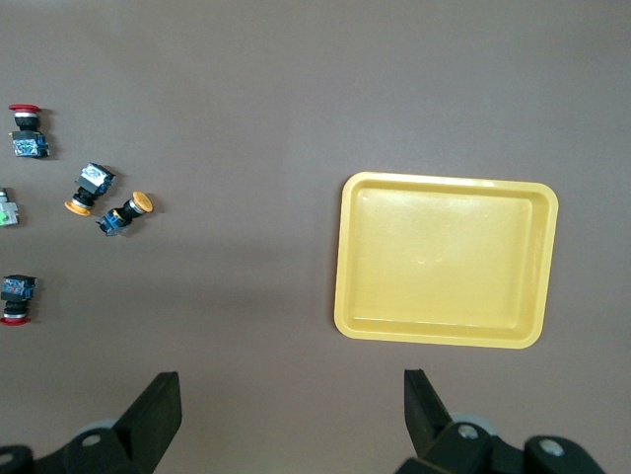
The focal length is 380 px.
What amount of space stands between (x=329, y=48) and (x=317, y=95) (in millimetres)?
73

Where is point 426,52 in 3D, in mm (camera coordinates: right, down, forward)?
(168, -288, 588)

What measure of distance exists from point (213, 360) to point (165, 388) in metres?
0.552

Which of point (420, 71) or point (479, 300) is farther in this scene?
point (479, 300)

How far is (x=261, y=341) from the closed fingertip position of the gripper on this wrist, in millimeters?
500

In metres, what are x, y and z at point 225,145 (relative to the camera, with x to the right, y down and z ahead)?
(-0.148, -0.149, 0.610)

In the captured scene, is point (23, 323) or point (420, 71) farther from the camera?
point (23, 323)

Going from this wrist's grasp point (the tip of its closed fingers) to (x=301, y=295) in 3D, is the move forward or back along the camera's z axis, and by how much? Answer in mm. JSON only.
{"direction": "forward", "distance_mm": 470}

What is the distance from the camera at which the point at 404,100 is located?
1.956 feet

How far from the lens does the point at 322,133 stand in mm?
604

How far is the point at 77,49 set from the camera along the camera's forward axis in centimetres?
59.9

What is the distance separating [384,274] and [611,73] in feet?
1.536

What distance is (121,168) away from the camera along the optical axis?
61.8cm

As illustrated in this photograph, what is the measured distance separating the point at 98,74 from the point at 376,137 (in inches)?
17.87

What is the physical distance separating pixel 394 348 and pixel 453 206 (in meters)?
0.252

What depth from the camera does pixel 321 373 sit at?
648 mm

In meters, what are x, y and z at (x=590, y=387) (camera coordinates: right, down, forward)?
(0.461, 0.252, 0.640)

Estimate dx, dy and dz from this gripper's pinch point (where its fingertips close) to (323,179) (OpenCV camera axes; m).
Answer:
(0.020, -0.155, 0.448)

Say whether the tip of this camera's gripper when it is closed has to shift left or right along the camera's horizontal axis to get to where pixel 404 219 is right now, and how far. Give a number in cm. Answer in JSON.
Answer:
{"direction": "right", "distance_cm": 15.1}

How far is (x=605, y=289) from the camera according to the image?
62.1 centimetres

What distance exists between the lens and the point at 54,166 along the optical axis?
2.032ft

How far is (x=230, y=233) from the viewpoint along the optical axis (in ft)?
2.051

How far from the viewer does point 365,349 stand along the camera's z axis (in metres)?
0.641

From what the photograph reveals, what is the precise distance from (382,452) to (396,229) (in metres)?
0.390
